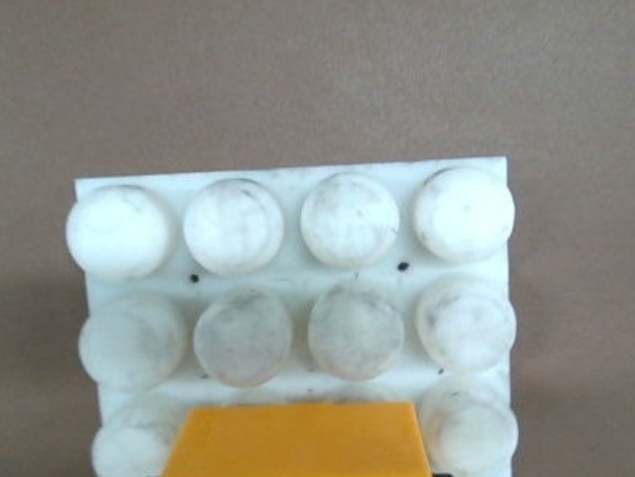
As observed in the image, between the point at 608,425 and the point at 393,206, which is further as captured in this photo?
the point at 608,425

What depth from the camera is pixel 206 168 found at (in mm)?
191

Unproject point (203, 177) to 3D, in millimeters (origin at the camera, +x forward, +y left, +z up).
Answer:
(187, 34, 18)

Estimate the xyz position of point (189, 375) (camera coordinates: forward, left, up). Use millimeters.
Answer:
(184, 38, -41)

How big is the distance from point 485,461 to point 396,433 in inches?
1.28

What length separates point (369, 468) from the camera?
0.14 meters

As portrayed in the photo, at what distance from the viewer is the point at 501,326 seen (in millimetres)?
170

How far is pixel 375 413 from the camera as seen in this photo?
165mm

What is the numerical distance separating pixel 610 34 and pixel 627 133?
0.097 ft

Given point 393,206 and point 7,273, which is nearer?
point 393,206

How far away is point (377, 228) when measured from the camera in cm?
16.9

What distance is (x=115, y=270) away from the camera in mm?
174

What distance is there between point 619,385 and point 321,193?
0.12m

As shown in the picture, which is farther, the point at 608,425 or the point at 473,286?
the point at 608,425

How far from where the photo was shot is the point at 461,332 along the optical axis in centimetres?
17.0

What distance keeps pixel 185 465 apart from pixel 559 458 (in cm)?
12.2

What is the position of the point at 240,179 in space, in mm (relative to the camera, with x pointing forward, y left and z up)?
(177, 22, 16)

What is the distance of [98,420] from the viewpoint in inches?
7.84

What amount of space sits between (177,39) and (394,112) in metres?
0.07

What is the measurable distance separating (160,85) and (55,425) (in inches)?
4.45

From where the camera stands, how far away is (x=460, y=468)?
0.17 m
